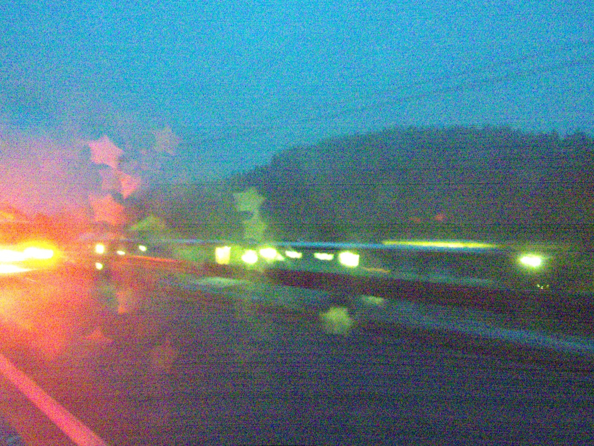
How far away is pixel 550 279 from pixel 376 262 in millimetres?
16418

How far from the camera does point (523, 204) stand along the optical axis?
57.2 ft

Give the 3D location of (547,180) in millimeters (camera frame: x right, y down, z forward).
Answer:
(12290, -2058, 18934)

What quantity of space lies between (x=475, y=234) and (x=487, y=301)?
10775mm

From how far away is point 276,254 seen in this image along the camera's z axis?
41327mm

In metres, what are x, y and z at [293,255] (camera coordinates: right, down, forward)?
(-0.46, 3.36, 39.97)

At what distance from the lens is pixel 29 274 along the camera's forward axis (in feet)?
28.0

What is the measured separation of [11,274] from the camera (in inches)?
325

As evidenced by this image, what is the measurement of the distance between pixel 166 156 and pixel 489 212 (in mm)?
17704

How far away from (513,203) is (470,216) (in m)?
1.85

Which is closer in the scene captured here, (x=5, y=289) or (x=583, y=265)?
(x=5, y=289)

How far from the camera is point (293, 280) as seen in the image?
1552 inches

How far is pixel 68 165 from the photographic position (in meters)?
3.55

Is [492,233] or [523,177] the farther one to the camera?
[492,233]

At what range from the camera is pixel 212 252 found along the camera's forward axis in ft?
158

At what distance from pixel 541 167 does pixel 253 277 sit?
31.8 metres

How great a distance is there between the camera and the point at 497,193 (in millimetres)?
18072

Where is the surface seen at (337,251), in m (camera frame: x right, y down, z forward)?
(3.83, 2.65, 35.43)

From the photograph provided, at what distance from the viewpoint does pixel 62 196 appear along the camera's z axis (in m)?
3.56

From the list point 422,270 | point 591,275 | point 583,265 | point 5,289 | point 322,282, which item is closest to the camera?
point 5,289

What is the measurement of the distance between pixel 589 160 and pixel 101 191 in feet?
137

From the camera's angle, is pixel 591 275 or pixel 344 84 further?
pixel 591 275

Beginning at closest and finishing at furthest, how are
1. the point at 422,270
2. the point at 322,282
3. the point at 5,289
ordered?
the point at 5,289
the point at 422,270
the point at 322,282
